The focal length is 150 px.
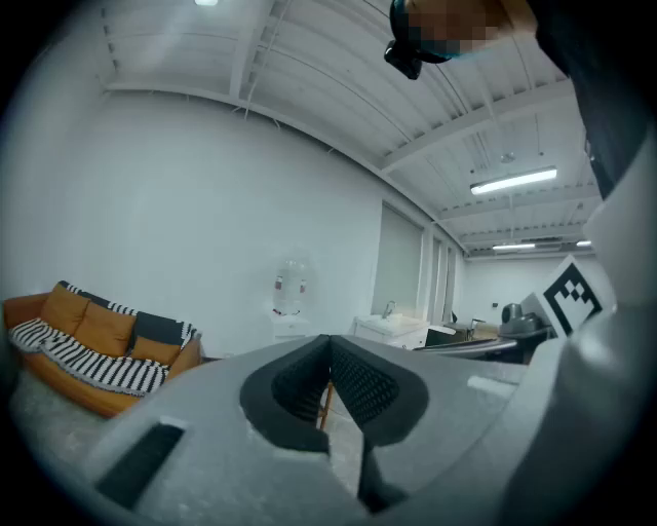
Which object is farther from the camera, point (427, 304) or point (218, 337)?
point (427, 304)

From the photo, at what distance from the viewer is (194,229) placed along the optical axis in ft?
3.268

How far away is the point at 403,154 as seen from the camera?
5.258 ft

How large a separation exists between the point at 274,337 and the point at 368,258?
1409mm

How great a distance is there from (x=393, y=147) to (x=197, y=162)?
2.200 meters

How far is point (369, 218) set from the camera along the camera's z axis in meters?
1.983

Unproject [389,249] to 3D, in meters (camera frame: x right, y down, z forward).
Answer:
(0.981, -0.191, 2.417)

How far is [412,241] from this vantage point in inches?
112.67

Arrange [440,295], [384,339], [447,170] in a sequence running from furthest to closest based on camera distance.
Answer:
[440,295] → [447,170] → [384,339]

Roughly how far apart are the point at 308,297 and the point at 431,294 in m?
3.139

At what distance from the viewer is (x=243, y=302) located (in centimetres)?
118.3

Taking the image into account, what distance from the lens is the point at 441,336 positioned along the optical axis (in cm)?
204.3

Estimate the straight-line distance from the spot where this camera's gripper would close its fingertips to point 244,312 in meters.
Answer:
1.345

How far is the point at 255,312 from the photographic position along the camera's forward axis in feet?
4.020

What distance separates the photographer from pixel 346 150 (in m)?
1.651

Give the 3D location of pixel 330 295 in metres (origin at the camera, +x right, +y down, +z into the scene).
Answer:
(0.010, 0.365, 1.614)

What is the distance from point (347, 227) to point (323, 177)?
64.1 centimetres

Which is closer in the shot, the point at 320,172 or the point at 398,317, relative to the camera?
the point at 320,172

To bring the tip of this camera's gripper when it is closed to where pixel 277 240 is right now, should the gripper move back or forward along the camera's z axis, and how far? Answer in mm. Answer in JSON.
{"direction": "forward", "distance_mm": 1243}

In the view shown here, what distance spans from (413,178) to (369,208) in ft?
3.489

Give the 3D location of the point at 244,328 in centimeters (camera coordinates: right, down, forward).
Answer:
(-71.8, 57.6, 117.0)

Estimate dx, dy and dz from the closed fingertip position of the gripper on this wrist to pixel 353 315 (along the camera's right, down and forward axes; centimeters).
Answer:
(28.5, 60.4, 166.9)

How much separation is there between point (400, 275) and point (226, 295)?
253.9cm

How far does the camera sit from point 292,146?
144.9 centimetres

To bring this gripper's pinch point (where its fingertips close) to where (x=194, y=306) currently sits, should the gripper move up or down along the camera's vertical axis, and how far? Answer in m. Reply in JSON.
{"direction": "down", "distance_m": 0.310}

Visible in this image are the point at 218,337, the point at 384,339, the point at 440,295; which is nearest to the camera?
the point at 218,337

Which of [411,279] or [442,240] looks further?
[442,240]
